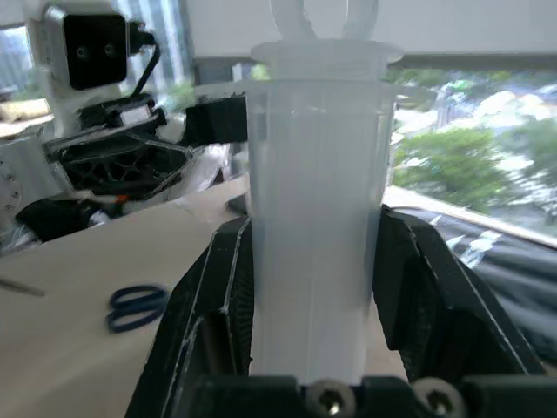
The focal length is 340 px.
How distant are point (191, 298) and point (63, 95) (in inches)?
7.13

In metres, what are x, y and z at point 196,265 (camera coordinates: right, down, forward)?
(-0.017, 0.013, 0.075)

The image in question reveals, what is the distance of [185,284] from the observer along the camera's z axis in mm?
69

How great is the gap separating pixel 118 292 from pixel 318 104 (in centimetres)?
45.6

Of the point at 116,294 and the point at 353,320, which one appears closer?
the point at 353,320

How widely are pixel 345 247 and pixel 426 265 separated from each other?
0.022 m

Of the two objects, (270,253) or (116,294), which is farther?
(116,294)

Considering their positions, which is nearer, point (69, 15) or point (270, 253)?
point (270, 253)

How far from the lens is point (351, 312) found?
0.309ft

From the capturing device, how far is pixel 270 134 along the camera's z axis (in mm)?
82

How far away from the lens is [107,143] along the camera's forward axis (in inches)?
7.44

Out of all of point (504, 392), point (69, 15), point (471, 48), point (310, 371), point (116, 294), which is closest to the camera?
point (504, 392)

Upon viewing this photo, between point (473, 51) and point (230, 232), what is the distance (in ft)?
2.155

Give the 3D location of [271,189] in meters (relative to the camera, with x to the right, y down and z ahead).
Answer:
(-0.001, -0.005, 0.086)

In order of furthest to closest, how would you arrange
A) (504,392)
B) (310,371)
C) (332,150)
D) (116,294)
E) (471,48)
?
1. (471,48)
2. (116,294)
3. (310,371)
4. (332,150)
5. (504,392)

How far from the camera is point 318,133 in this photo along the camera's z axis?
7.8cm

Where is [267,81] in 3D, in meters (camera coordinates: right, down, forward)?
(-0.002, -0.029, 0.079)

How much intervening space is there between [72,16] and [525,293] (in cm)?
47.5

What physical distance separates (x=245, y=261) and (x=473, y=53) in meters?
0.662

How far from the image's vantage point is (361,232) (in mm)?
87

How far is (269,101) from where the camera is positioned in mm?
80

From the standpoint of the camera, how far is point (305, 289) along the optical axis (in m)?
0.090

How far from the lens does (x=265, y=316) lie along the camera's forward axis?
0.318 feet
